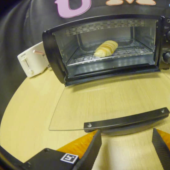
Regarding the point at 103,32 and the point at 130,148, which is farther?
the point at 103,32

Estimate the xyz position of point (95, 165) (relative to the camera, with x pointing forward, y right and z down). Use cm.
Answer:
(13.4, -0.2, 16.4)

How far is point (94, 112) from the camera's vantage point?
0.759 ft

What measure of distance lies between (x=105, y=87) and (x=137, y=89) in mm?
91

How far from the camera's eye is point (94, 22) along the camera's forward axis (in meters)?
0.201

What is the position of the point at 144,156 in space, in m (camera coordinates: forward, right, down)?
(0.111, 0.084, 0.141)

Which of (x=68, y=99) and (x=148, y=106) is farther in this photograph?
(x=68, y=99)

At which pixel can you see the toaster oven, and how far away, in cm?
(168, 42), 18.3 cm

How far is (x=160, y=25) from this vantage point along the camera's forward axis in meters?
0.164

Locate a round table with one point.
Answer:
[26, 122]

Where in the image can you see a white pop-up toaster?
(31, 60)

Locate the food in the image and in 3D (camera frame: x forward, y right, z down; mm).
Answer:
(106, 48), at (250, 47, -106)

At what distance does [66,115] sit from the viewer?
25.5cm

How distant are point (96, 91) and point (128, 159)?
0.685 feet

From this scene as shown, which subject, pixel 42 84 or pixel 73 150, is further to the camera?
pixel 42 84

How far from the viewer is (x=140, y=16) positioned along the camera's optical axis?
6.57 inches

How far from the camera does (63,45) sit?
275 millimetres

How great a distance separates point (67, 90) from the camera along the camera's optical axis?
0.334 meters

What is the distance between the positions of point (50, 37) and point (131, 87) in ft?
0.848

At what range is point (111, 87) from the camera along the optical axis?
27.6 centimetres

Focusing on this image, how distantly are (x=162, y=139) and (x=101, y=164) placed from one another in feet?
0.411

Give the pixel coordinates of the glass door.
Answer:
(118, 100)
